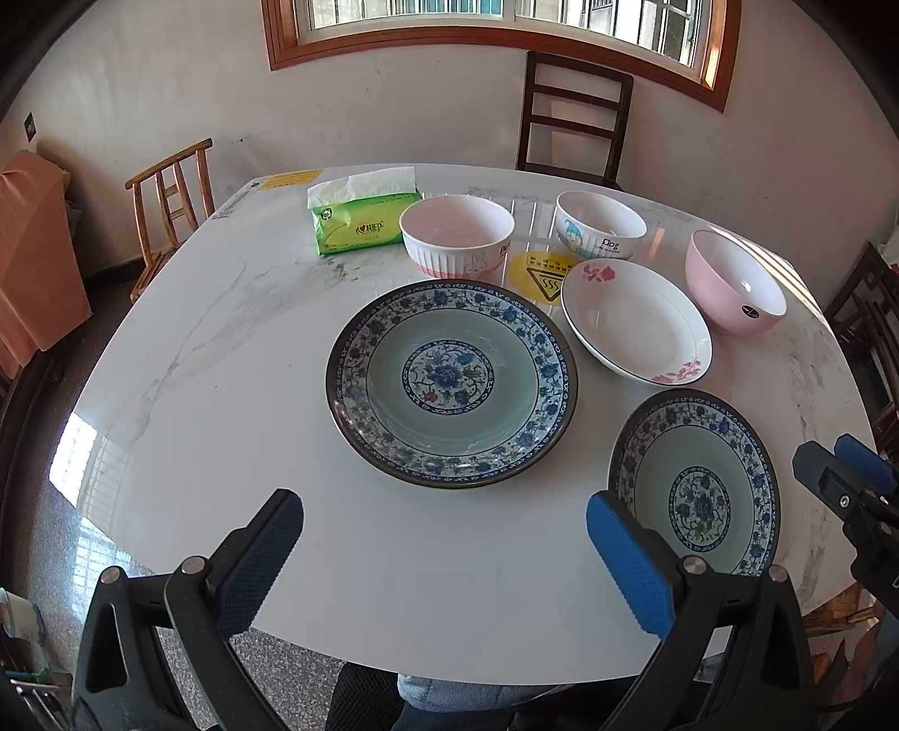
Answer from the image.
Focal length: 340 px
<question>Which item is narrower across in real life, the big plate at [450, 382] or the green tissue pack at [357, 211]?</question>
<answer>The green tissue pack.</answer>
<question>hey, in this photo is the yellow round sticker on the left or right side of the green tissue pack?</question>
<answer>Right.</answer>
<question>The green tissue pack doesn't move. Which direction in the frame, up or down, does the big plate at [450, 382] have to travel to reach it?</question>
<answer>Up.</answer>
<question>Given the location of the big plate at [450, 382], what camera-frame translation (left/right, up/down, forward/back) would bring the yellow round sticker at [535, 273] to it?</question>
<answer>Left: 96 mm / down: 124 mm / back: 85 mm.</answer>
